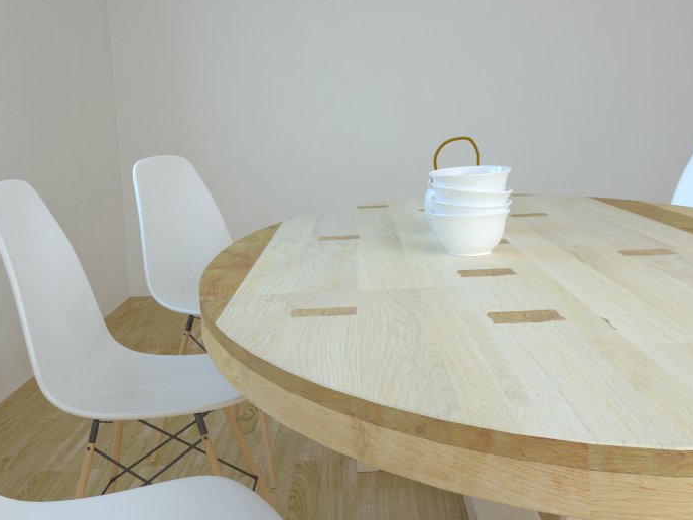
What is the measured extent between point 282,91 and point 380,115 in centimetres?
57

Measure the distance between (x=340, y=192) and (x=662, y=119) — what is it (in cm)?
186

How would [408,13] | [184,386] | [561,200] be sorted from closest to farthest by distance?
[184,386] < [561,200] < [408,13]

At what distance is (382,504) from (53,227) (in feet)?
3.56

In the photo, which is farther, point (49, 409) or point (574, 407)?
point (49, 409)

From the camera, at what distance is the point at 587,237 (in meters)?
1.82

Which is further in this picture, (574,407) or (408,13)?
(408,13)

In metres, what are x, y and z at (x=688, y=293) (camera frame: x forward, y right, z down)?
(1.25, 0.48, 0.05)

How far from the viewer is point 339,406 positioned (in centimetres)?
90

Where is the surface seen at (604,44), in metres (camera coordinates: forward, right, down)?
(4.97, 1.45, -1.21)

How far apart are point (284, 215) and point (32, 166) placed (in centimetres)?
172

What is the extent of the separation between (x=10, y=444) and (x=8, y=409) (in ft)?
1.28

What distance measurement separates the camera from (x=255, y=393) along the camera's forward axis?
3.47 ft

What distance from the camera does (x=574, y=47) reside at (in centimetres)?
498

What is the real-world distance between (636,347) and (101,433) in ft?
7.54

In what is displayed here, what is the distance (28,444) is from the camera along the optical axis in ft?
9.41

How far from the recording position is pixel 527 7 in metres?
4.95

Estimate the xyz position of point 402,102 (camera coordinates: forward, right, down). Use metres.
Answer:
(5.04, 0.32, -0.90)

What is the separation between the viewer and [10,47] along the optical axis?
3521 millimetres

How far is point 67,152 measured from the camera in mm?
4189

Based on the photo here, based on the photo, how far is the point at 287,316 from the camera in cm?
123

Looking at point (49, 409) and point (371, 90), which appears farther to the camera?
point (371, 90)

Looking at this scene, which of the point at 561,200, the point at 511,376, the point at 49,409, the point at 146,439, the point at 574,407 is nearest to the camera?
the point at 574,407
